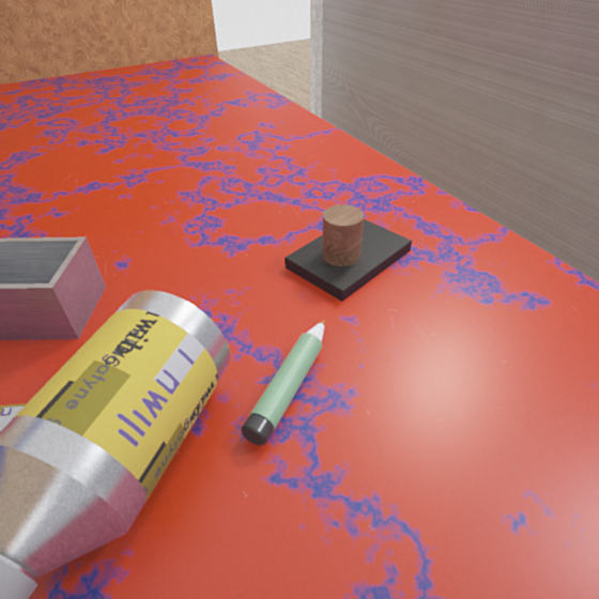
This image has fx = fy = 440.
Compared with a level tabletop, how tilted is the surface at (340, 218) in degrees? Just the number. 0
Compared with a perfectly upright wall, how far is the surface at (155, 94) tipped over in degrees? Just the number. 90
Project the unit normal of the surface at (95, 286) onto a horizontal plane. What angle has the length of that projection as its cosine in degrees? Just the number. 0
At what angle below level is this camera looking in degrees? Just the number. 41
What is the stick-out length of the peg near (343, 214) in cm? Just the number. 3.5
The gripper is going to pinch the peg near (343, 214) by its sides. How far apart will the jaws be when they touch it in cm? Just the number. 3.0
